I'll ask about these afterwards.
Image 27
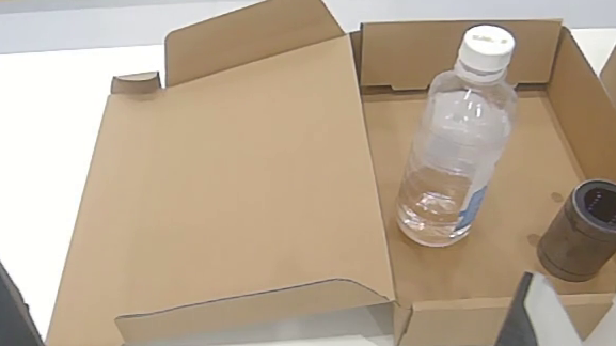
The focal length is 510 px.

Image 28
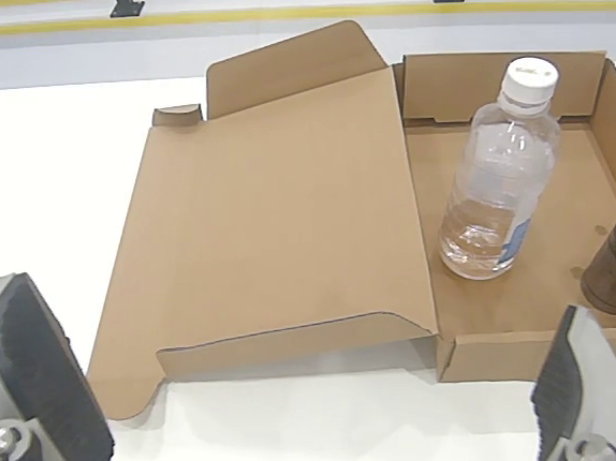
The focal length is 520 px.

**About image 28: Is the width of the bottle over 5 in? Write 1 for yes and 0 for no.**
0

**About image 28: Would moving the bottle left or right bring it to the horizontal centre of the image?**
Left.

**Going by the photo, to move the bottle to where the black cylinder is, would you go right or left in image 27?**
Right.

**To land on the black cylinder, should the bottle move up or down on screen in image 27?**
Down.

